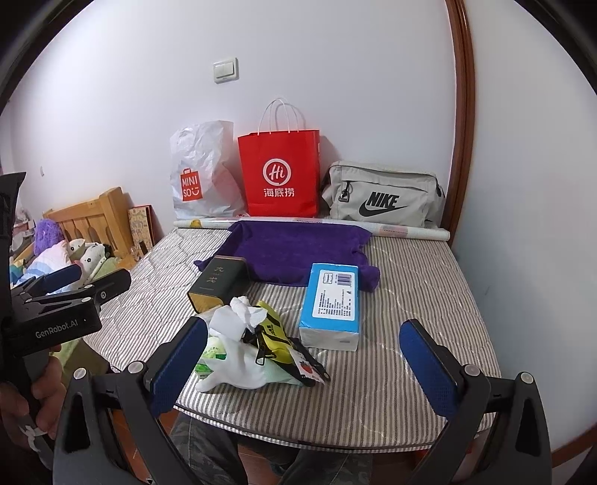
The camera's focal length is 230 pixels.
Q: Please check if the blue tissue pack's width goes beyond 5.9 centimeters.
A: yes
Q: I want to know how far the blue tissue pack is from the camera. I need it in centimetres. Number only.
A: 32.4
